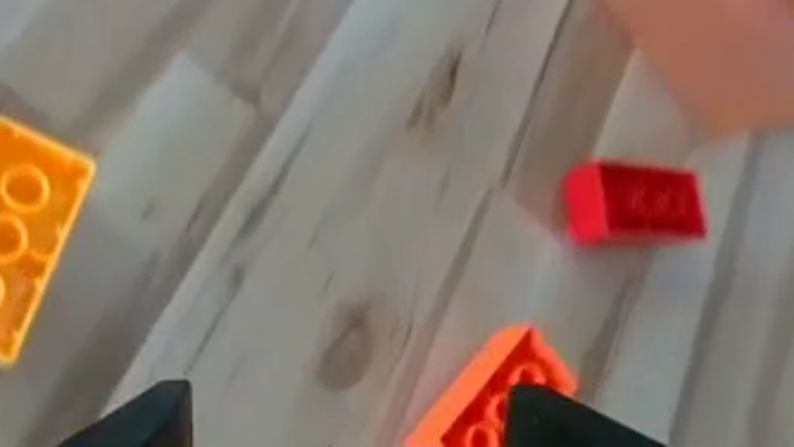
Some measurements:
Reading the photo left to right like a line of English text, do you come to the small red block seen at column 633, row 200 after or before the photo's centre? after
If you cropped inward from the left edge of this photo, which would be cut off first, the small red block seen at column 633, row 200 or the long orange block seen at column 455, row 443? the long orange block
